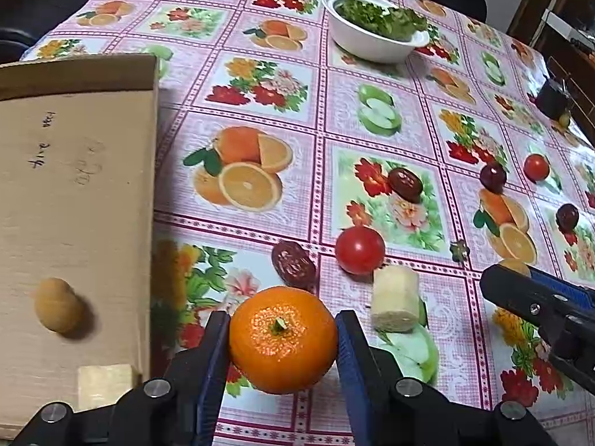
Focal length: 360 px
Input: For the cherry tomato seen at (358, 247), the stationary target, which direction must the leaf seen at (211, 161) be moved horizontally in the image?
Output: right
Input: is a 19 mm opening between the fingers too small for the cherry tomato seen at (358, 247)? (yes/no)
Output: yes
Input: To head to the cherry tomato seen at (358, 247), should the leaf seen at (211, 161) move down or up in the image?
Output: down
